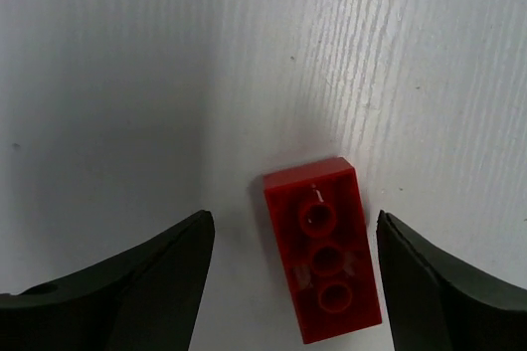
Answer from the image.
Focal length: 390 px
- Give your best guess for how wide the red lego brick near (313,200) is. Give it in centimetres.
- 3.1 centimetres
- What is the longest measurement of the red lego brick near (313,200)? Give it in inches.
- 2.6 inches
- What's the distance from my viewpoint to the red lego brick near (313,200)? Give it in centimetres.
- 13.2 centimetres
